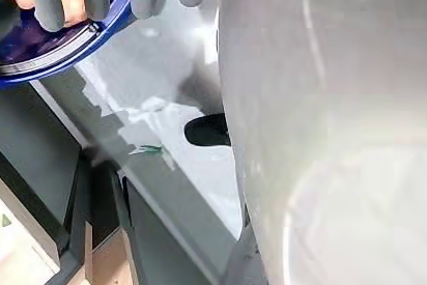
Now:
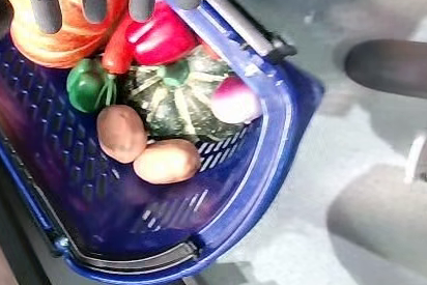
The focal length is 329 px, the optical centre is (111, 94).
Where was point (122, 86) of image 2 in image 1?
out of view
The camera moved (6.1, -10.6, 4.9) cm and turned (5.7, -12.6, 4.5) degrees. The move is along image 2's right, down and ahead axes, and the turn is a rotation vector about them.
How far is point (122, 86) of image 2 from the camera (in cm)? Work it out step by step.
Same point in image 1: out of view, so can't triangulate
Depth ≈ 52.7 cm
